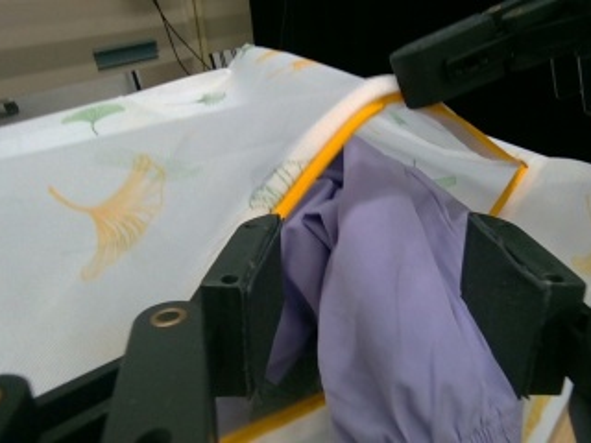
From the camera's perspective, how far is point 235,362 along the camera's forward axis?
72mm

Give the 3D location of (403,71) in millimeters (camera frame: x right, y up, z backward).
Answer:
(42, 58, -151)

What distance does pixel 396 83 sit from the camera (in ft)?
0.525

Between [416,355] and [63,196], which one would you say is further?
[63,196]

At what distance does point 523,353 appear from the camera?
0.070 metres

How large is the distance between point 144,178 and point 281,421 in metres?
0.247

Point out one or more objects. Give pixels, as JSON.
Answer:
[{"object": "bunched purple garment", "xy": [385, 277]}]

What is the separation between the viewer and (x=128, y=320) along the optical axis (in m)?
0.241

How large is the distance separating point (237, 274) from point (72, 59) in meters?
1.464

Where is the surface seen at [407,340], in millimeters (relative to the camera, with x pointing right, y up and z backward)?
(35, -37, -122)

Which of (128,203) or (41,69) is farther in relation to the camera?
(41,69)

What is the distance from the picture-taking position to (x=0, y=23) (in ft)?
3.719

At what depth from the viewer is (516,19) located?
135mm

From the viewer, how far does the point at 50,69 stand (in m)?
1.259

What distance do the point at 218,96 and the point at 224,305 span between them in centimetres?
44.4

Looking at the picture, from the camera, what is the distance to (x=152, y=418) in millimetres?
47

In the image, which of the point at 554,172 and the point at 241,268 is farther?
the point at 554,172

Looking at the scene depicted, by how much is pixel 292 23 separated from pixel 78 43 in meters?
0.651
